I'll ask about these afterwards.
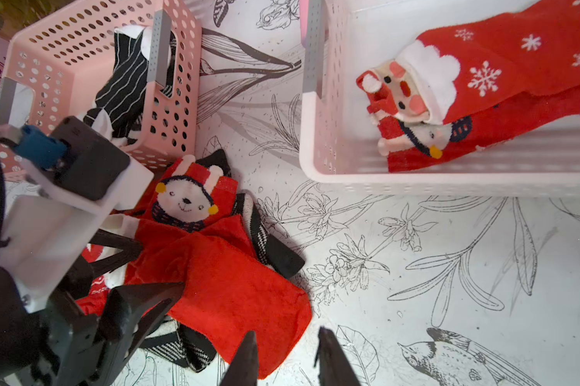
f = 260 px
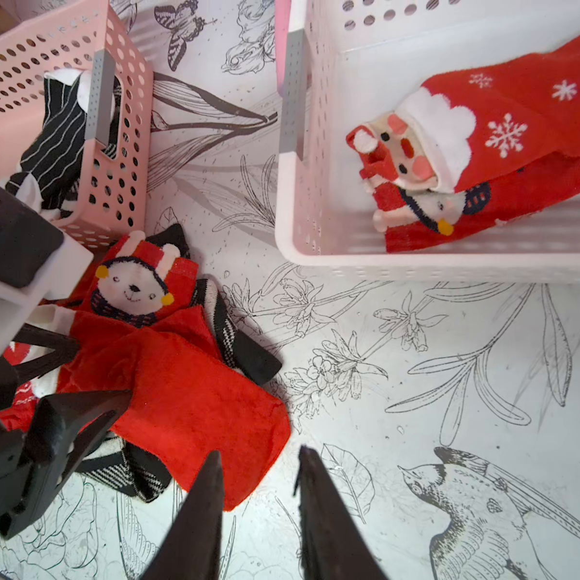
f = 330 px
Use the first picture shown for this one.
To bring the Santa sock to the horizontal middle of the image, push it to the left.
